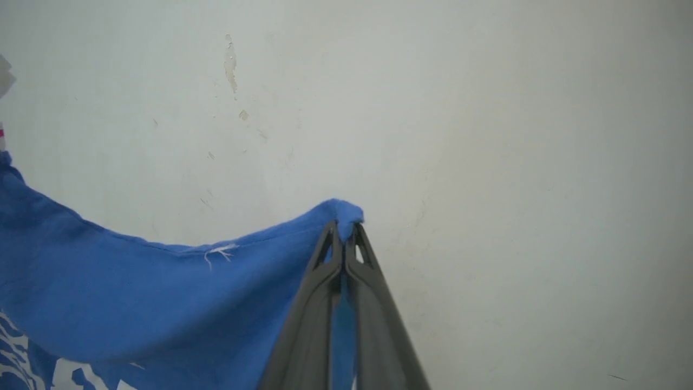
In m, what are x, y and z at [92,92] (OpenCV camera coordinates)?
(-0.500, -0.198, 0.509)

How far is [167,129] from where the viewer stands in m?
0.495

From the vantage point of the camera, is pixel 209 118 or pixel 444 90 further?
pixel 209 118

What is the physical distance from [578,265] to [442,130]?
12.49 inches

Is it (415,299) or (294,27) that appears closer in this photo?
(294,27)

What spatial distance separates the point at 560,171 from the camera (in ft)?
1.319

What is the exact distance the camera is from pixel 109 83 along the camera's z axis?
497 millimetres

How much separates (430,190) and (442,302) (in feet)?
0.693

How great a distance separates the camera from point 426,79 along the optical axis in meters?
0.409

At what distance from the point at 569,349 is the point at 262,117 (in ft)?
2.250

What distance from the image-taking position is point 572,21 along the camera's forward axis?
1.184 ft

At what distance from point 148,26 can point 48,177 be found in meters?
0.432

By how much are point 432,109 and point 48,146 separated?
2.625 feet

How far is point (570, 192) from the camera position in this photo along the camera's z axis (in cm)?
40.5

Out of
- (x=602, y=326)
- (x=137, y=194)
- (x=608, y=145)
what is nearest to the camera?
(x=608, y=145)

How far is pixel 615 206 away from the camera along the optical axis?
39.8 cm

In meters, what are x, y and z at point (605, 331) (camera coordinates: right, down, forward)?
(0.455, 0.242, 0.440)

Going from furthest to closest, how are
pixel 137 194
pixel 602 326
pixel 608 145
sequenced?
pixel 137 194 > pixel 602 326 > pixel 608 145

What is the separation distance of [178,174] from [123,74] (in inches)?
8.34

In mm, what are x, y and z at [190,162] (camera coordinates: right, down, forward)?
(-291, -58, 502)

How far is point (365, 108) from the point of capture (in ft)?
1.420

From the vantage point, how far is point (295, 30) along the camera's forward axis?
0.424m

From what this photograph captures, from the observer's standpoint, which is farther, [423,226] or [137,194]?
[137,194]
